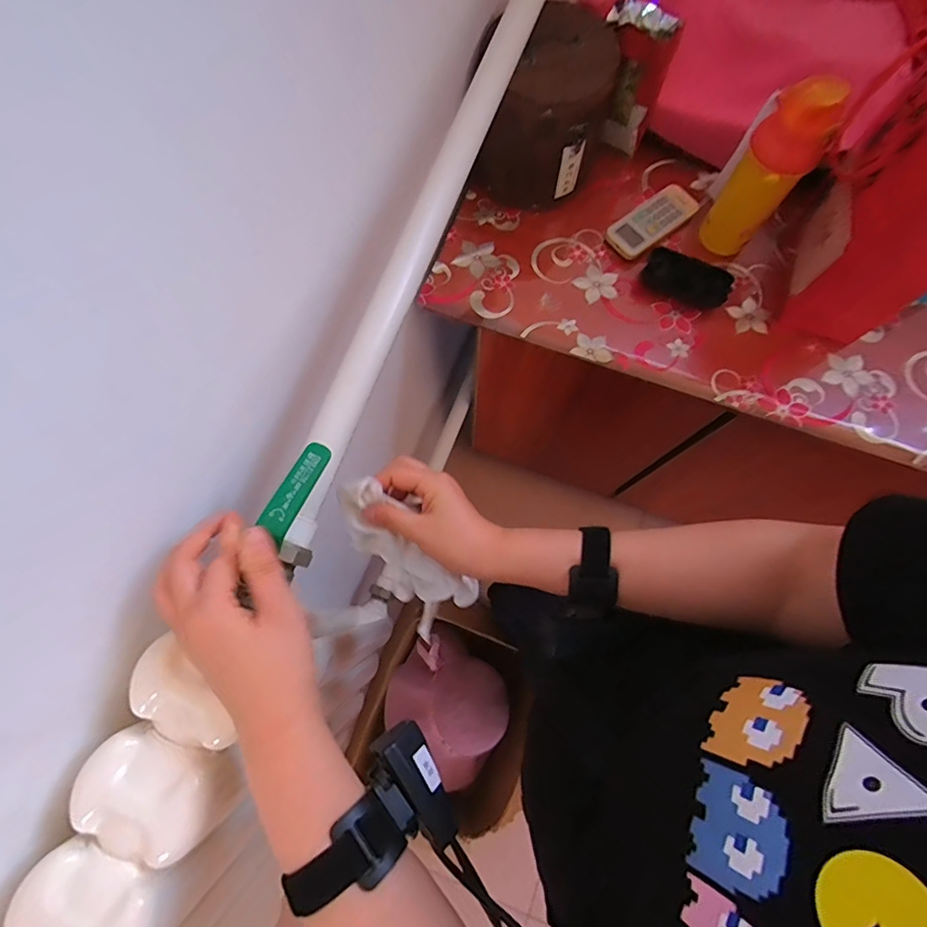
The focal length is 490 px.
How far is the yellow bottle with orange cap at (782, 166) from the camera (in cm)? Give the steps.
Edge pixels: (839, 78), (707, 251)
Actual size ~ 25.4 cm
Apparent size = sqrt((839 - 707)**2 + (251 - 78)**2) = 218 px
Distance from the camera = focal length * actual size / apparent size = 490 * 25.4 / 218 = 57.1 cm
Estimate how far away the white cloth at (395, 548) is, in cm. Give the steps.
Edge pixels: (346, 486), (467, 607)
Actual size ~ 14.6 cm
Apparent size = sqrt((467 - 346)**2 + (607 - 486)**2) = 171 px
Distance from the camera = focal length * actual size / apparent size = 490 * 14.6 / 171 = 41.8 cm
